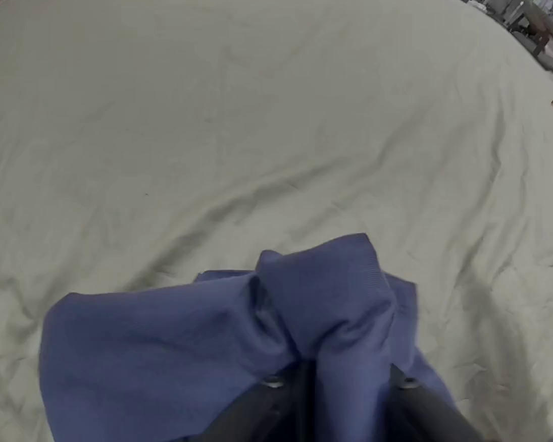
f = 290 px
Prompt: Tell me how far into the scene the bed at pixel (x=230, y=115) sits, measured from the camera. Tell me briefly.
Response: The bed at pixel (x=230, y=115) sits 9.5 in from the camera.

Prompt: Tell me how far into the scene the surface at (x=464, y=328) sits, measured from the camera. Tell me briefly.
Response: The surface at (x=464, y=328) sits 7.2 in from the camera.

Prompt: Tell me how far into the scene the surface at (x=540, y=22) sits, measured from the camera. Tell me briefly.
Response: The surface at (x=540, y=22) sits 41.8 in from the camera.

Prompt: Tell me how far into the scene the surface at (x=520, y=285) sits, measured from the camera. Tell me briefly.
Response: The surface at (x=520, y=285) sits 8.1 in from the camera.

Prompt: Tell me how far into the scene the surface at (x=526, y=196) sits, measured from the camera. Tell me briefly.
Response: The surface at (x=526, y=196) sits 10.3 in from the camera.

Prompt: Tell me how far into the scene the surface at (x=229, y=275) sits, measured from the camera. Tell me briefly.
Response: The surface at (x=229, y=275) sits 7.2 in from the camera.

